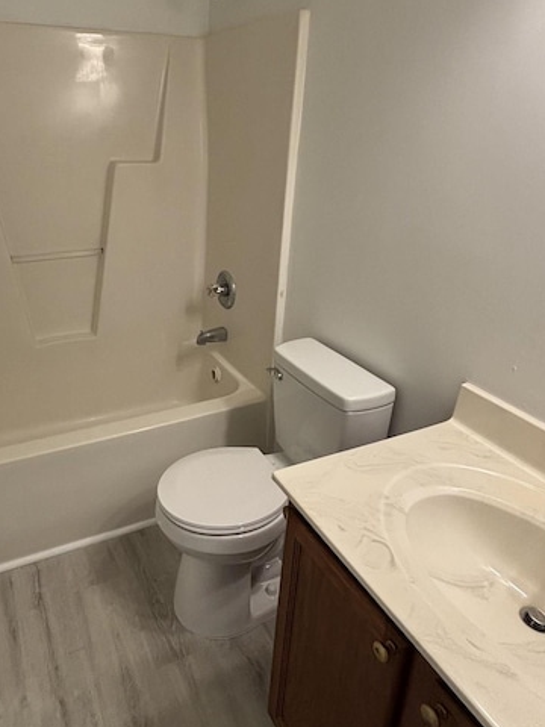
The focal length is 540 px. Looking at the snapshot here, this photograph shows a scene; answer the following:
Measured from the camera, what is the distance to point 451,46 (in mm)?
1210

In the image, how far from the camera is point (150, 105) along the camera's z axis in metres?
2.16

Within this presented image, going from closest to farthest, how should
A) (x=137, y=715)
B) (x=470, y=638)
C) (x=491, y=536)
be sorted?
(x=470, y=638)
(x=491, y=536)
(x=137, y=715)

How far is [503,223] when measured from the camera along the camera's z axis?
3.95ft

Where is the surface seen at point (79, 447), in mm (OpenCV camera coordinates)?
(-656, 271, 1794)

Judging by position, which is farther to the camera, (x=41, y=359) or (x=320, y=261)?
(x=41, y=359)

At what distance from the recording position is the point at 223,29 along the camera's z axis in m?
2.02

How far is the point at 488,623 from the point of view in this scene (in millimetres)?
1054

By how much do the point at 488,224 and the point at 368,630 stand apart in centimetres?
85

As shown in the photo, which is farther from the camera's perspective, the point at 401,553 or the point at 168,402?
the point at 168,402

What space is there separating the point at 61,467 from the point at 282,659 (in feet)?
3.02

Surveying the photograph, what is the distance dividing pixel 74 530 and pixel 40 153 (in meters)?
1.46

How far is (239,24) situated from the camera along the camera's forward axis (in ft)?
6.26

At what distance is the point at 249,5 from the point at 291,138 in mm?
600

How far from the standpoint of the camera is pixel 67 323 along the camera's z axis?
91.7 inches

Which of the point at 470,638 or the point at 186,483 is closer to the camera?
the point at 470,638

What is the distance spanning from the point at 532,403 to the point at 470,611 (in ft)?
1.45

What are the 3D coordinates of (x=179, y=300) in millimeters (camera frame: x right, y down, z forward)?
(-454, -312, 2519)

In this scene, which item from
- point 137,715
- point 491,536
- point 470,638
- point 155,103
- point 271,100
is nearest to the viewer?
point 470,638

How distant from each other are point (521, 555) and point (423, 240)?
2.35 feet

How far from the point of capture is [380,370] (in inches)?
64.3

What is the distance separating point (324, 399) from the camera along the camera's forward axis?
5.21 feet

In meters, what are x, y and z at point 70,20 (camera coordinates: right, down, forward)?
(-0.80, -1.36, 1.89)
